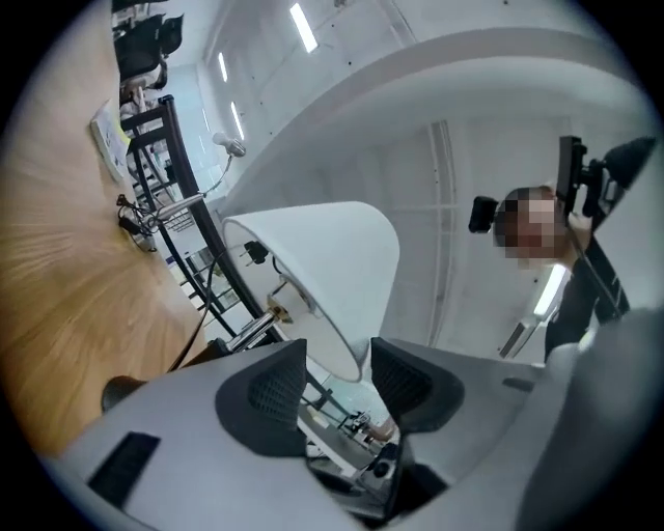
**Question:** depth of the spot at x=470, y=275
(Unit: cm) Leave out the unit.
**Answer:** 205.2

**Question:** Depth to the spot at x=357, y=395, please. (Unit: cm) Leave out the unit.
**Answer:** 470.2

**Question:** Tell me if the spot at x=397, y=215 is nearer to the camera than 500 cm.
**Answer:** yes

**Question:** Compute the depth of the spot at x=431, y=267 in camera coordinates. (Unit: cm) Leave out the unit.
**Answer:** 254.9

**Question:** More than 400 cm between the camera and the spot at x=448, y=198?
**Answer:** no

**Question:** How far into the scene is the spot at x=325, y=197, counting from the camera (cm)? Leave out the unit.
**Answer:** 343.2

